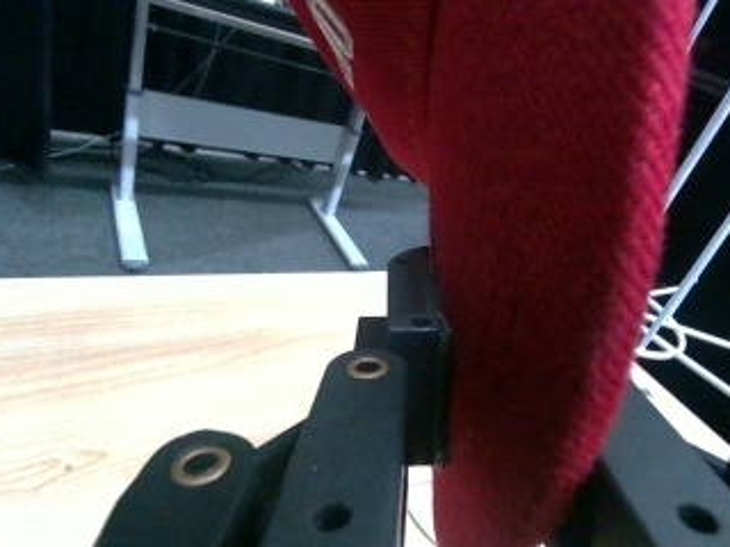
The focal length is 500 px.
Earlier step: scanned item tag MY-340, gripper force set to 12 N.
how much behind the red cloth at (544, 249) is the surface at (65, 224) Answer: around 1.441 metres
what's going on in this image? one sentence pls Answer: A black gripper holds a piece of red fabric with some pale markings over a light wood surface, with a light-coloured metal frame standing on a grey floor behind.
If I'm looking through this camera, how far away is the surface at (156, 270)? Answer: around 1.443 metres
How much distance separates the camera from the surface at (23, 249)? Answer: around 1.365 metres
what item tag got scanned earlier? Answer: MY-340
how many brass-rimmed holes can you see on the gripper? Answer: Two
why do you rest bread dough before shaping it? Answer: Resting relaxes the gluten so the dough stretches without springing back.
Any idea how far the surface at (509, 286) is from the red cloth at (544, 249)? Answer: around 0.008 metres
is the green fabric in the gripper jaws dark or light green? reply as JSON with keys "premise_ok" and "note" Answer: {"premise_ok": false, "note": "The fabric in the jaws is red, not green."}
